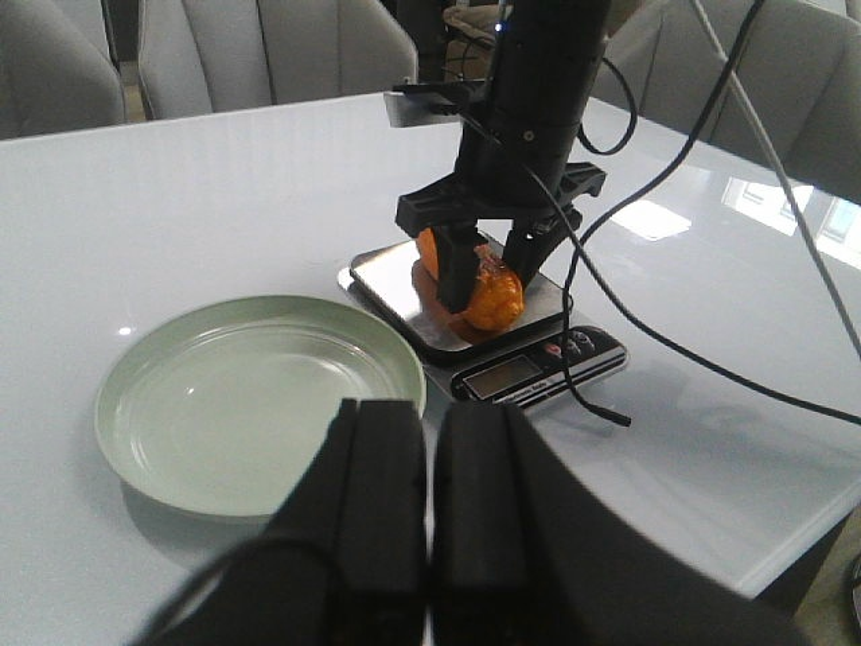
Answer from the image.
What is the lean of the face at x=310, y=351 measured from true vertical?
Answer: about 85°
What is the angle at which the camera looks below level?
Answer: about 36°
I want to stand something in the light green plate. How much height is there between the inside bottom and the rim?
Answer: about 22 millimetres
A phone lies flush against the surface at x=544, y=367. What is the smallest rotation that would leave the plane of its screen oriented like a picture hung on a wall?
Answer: about 87°
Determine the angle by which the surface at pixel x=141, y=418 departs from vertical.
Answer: about 72°
